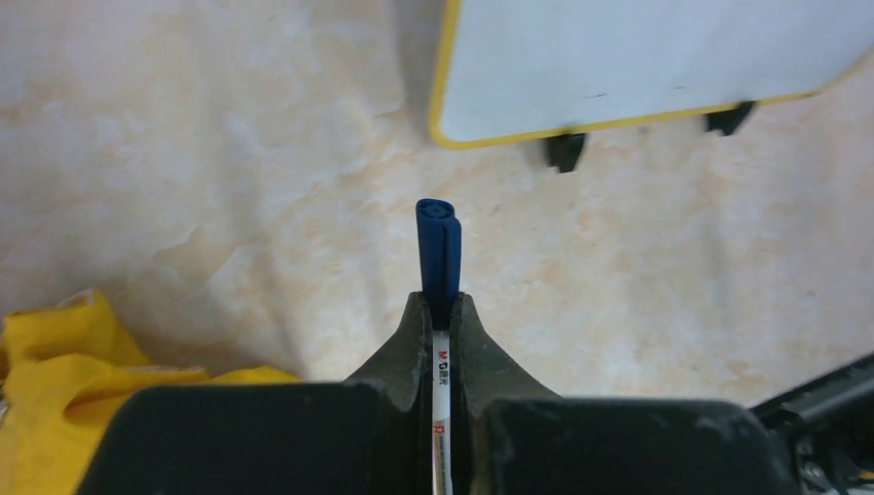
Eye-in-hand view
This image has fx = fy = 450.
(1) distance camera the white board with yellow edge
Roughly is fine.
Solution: roughly 23 centimeters
